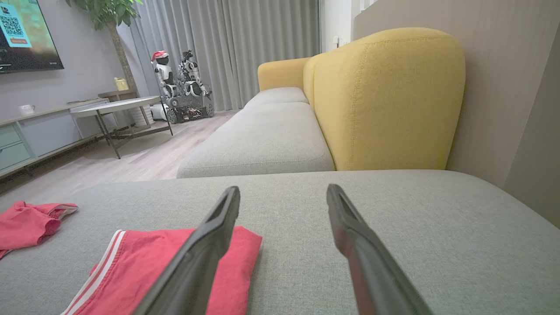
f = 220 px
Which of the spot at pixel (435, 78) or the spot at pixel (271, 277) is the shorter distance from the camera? The spot at pixel (271, 277).
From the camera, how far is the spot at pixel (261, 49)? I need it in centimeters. 342.4 centimetres.
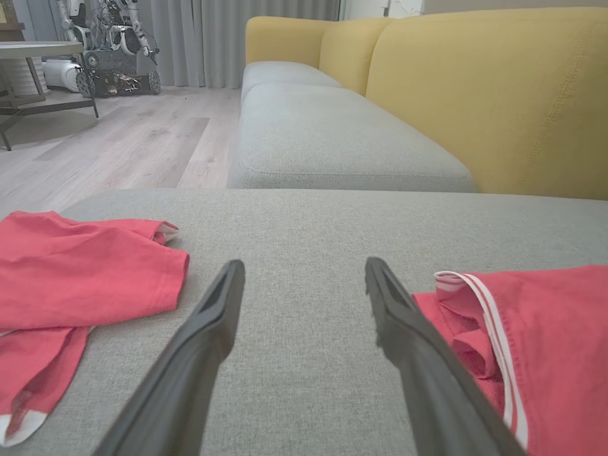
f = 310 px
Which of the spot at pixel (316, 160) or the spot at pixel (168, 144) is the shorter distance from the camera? The spot at pixel (316, 160).
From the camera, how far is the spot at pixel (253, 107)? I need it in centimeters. 105.7 centimetres.
